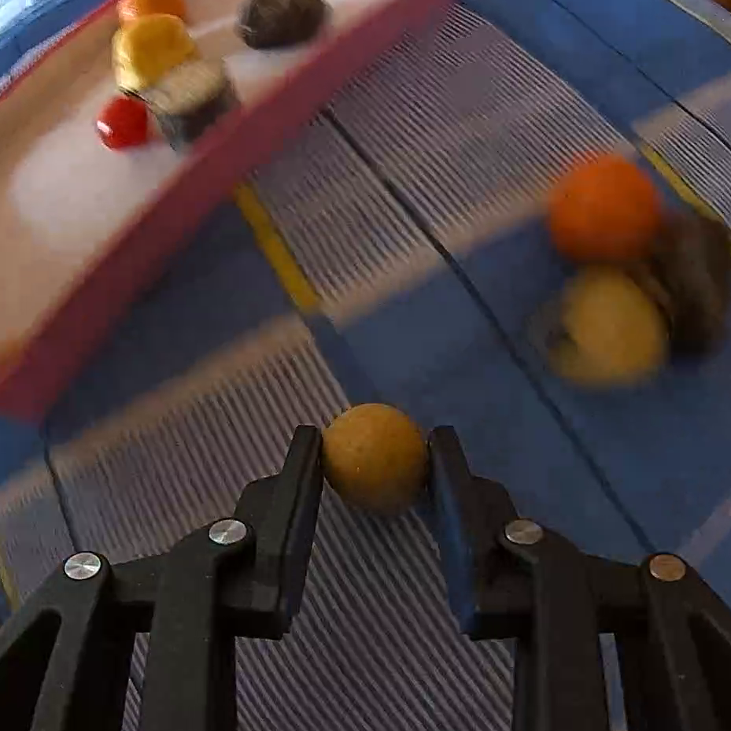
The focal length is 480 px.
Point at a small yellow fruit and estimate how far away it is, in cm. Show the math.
Position in the image: (373, 448)
Endpoints: (323, 458), (426, 458)
Apparent size = 426 - 323 = 103 px
Real size ≈ 2.4 cm
Distance from the camera = focal length · real size / apparent size = 480 · 2.4 / 103 = 11.2 cm
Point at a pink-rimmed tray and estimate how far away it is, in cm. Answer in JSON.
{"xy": [27, 249], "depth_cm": 17.6}
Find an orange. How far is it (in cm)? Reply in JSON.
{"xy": [604, 206], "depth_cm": 13.2}
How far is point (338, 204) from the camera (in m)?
0.173
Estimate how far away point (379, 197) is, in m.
0.174
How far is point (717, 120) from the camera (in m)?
0.184
